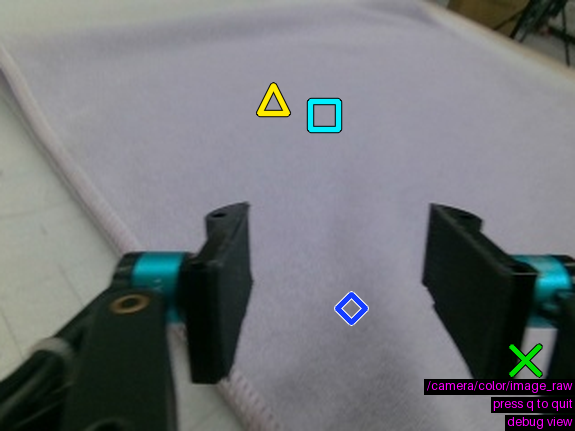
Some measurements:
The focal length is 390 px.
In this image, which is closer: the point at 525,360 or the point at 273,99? the point at 525,360
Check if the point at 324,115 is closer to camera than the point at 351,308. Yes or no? no
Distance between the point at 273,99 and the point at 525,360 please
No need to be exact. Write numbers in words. nineteen centimetres
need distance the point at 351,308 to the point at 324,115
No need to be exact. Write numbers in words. thirteen centimetres
